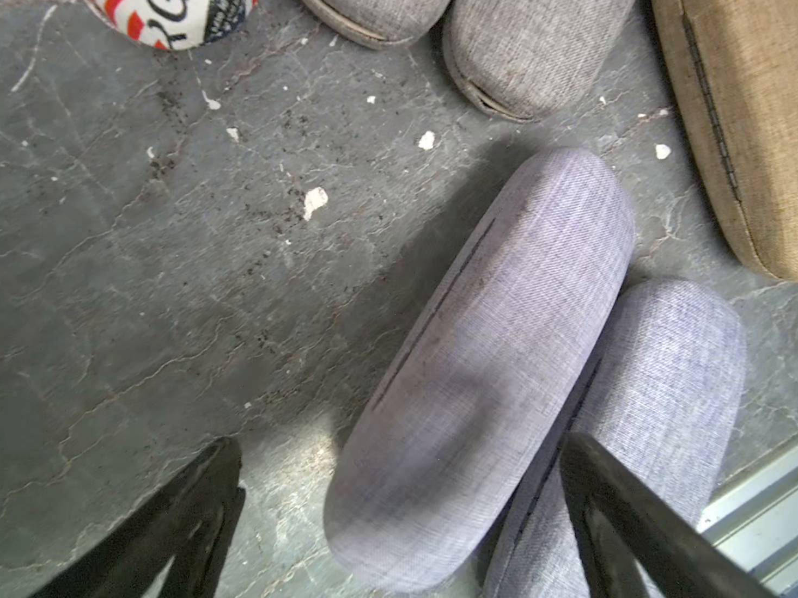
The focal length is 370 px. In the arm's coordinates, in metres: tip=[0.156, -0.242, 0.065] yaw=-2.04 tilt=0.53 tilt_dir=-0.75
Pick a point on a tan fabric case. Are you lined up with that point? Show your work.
Tan fabric case: at (755, 23)
Where the gripper would land: (396, 440)
Gap right in the picture ≈ 0.137 m
Gap up in the picture ≈ 0.134 m
Picture right, in the arm's axes = (cos(yaw), sin(yaw)) = (cos(-2.04), sin(-2.04)) = (-0.452, -0.892)
Picture up, in the arm's axes = (-sin(yaw), cos(yaw)) = (0.892, -0.452)
Move = gap right × picture right + gap up × picture up = 0.137 × (-0.452, -0.892) + 0.134 × (0.892, -0.452) = (0.058, -0.183) m
Target = tip + move = (0.156, -0.242) + (0.058, -0.183) = (0.214, -0.425) m
Distance to move = √(0.058² + (-0.183)²) = 0.192 m
Lined up (within 0.02 m)? 0.192 ≥ 0.02, so no
